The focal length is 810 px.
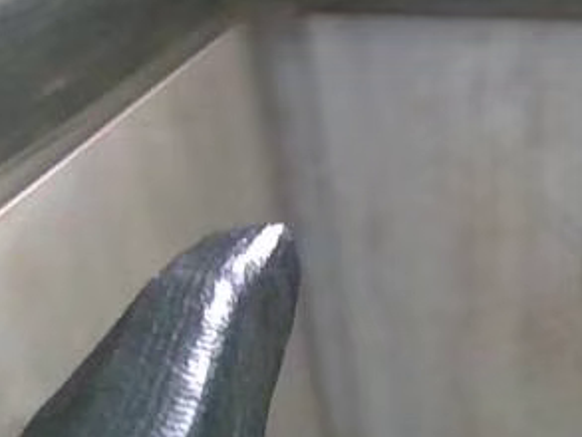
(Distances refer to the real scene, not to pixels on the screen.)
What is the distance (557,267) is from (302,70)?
0.247 m

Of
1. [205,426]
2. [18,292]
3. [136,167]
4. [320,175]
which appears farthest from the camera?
[320,175]

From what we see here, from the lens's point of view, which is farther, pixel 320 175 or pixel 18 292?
pixel 320 175

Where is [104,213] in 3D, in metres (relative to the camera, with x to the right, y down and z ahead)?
(-0.098, -0.003, 0.456)

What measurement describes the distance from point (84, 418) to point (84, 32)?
1.255 ft

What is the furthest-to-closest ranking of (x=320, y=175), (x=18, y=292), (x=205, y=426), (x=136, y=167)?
(x=320, y=175) > (x=136, y=167) > (x=18, y=292) > (x=205, y=426)

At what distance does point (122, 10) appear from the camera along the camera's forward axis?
1.470 ft

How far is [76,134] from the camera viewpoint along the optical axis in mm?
430

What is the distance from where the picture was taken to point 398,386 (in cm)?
75.9

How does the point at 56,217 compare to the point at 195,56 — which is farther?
the point at 195,56

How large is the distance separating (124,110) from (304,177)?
0.220 meters

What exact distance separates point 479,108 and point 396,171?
0.296ft

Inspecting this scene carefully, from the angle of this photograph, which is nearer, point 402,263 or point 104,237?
point 104,237

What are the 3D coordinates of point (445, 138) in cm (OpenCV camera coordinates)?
(11.3, -5.9, 58.7)

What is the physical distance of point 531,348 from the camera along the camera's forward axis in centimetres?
67.2

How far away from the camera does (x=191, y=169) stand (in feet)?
1.734

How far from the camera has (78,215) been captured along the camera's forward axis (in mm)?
437

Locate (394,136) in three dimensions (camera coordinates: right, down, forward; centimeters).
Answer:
(7.7, -6.1, 60.4)

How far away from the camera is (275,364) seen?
95 millimetres

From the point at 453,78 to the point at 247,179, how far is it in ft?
0.539

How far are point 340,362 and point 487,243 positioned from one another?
208 mm

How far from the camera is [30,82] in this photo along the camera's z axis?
0.395 metres

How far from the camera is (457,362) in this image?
0.713 meters
